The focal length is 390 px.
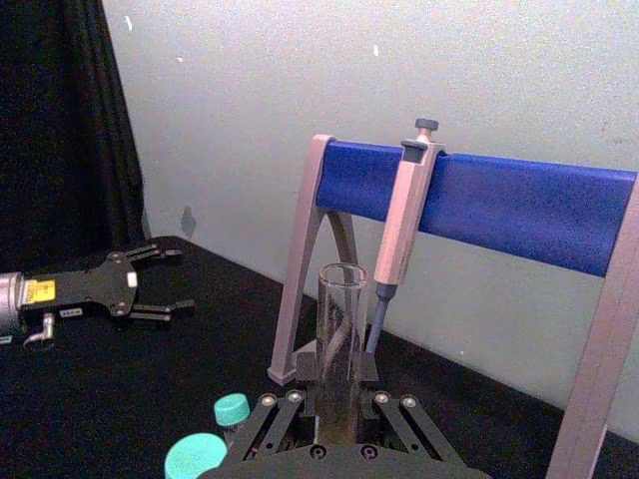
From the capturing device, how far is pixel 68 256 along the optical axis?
0.936 metres

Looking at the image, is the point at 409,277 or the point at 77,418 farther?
the point at 409,277

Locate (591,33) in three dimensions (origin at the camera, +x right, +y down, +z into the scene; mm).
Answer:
(225, -169, 319)

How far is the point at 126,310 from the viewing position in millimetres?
366

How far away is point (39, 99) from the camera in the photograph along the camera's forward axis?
81.9 centimetres

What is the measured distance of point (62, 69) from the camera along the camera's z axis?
0.836 m

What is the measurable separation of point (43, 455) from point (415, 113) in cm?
50.6

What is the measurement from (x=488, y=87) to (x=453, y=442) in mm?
346

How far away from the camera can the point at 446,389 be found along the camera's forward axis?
17.27 inches

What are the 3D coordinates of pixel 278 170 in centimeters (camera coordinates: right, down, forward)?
(-6.2, -11.1, 62.9)

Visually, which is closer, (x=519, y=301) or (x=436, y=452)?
(x=436, y=452)

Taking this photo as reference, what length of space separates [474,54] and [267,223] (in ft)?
1.366

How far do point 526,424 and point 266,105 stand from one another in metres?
0.533

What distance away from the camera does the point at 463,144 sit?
41.5 cm

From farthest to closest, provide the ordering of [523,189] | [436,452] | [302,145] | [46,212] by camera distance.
[46,212]
[302,145]
[523,189]
[436,452]

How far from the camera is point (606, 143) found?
33.2 cm

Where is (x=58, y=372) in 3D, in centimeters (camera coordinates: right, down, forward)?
(-30.9, 15.9, 46.5)

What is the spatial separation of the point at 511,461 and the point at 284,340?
9.74 inches

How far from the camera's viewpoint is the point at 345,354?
0.434 ft

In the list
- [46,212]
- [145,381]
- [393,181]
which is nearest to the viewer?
[393,181]

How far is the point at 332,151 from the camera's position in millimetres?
398

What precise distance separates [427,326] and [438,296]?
4.8 centimetres

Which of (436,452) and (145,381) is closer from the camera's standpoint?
(436,452)
